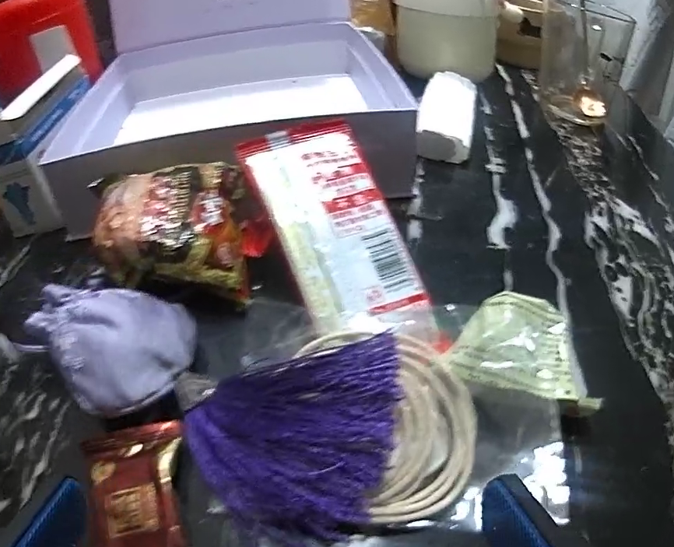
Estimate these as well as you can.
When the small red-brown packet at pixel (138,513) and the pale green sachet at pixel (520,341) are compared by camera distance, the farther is the pale green sachet.
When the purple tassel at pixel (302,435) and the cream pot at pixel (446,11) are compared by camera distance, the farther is the cream pot.
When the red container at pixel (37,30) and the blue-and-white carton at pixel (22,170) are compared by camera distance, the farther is the red container.
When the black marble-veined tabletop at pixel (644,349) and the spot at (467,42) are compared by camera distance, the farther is the spot at (467,42).
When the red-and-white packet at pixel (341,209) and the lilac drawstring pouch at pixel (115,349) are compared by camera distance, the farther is the red-and-white packet.
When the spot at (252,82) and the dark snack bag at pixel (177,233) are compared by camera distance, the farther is the spot at (252,82).
